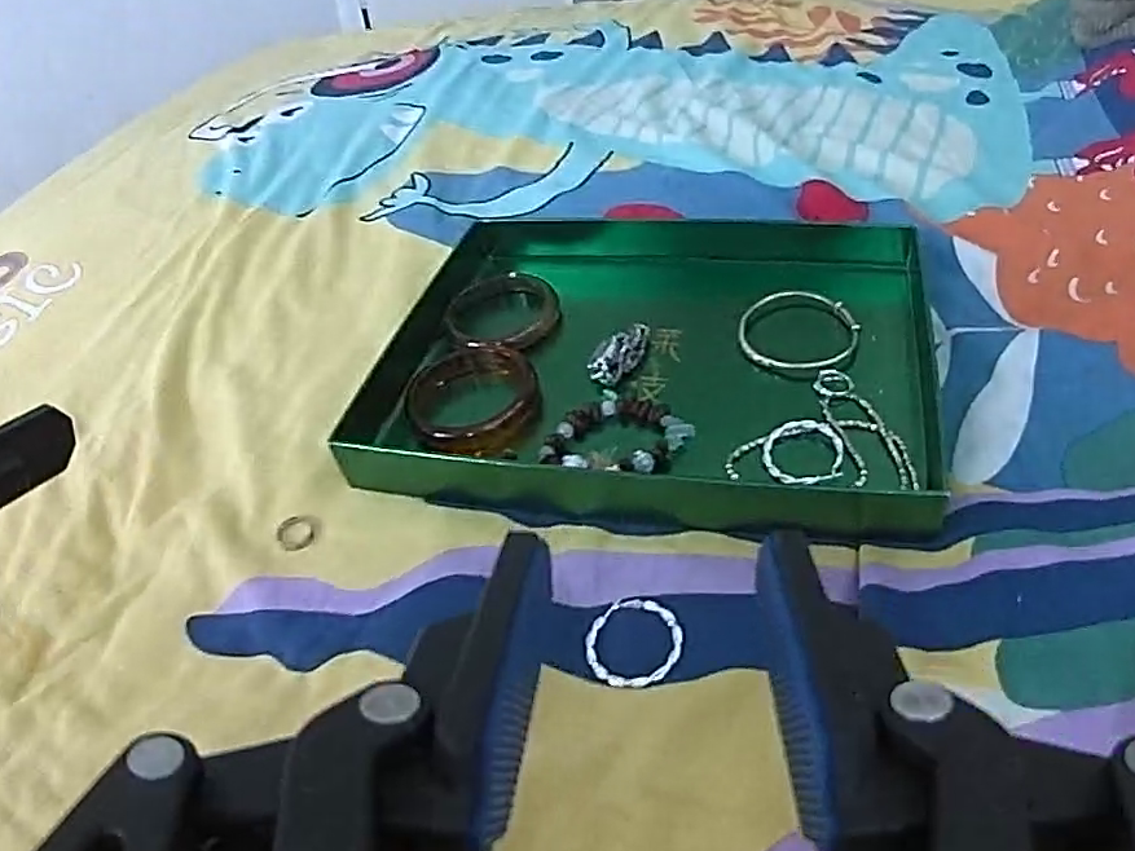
The real-world width of the green tray is close to 31.1 cm.
The z-distance from the camera to the green tray is 51.2 cm.
